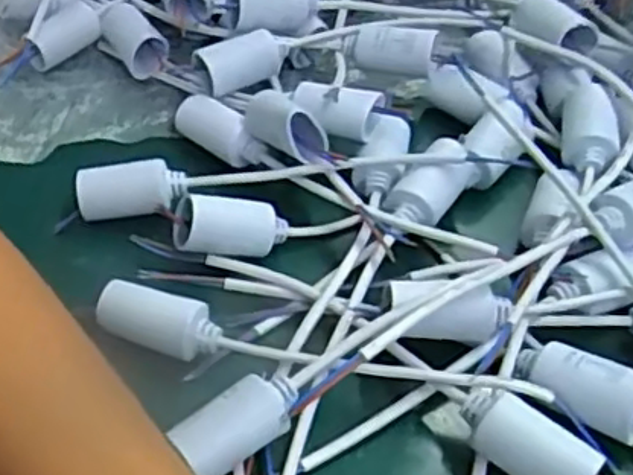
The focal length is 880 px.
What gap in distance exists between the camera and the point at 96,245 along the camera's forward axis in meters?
0.42

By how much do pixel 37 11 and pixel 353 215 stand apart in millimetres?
227

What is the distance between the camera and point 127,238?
0.42 metres

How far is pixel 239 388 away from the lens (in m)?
0.34

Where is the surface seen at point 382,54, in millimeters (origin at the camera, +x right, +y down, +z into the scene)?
(36, -102, 493)

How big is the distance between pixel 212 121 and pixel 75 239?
0.10m

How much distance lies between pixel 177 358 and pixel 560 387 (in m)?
0.16

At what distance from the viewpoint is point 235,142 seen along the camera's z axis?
45.5 centimetres

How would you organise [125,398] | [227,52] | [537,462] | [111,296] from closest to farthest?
[125,398] < [537,462] < [111,296] < [227,52]

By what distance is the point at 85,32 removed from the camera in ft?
1.68

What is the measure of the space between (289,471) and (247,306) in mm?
88

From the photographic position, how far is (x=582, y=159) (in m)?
0.43

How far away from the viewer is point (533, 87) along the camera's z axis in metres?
0.49

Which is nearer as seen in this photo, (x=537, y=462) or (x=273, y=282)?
(x=537, y=462)

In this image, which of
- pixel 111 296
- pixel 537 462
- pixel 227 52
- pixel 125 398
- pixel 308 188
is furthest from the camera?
pixel 227 52

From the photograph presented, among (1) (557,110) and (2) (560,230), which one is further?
(1) (557,110)

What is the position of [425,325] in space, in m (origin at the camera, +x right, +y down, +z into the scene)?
(0.045, 0.037, 0.376)

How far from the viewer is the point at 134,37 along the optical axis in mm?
511

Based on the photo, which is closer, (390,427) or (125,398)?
(125,398)

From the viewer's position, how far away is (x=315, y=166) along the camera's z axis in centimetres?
42.4

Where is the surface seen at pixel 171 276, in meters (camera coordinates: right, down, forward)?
(-0.068, 0.018, 0.403)

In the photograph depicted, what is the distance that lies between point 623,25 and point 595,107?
0.10 meters

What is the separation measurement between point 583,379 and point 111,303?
0.639ft
